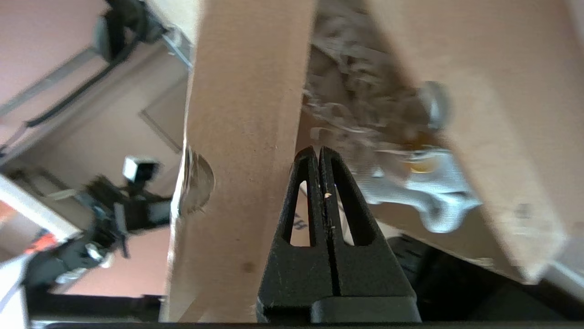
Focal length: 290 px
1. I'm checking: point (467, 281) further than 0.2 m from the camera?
yes
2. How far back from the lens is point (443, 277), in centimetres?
40.9 cm
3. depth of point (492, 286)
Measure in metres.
0.398 m
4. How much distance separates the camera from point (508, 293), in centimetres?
39.2 cm
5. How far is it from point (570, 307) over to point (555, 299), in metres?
0.015 m
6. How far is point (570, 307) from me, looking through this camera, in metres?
0.366 m
